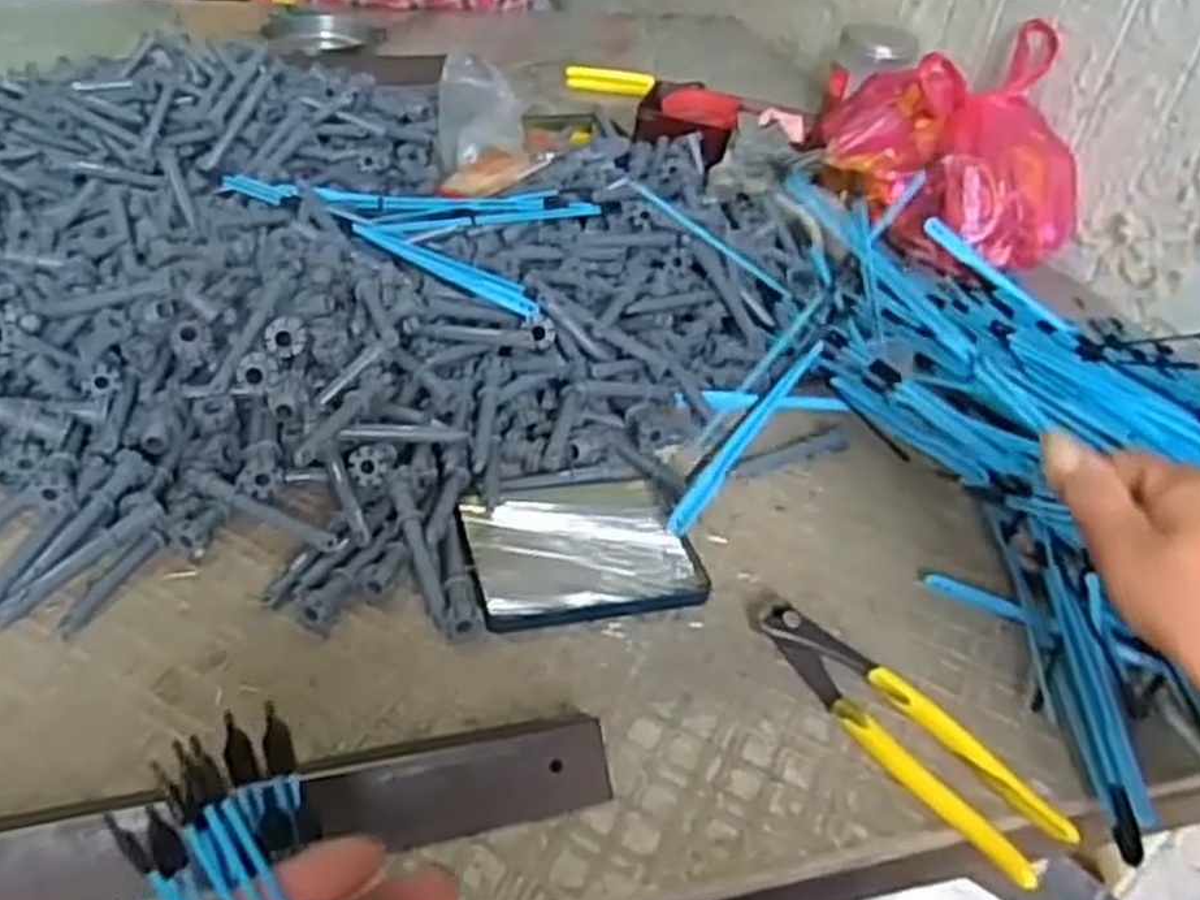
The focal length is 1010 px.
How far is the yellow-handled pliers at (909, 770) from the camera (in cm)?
49.9
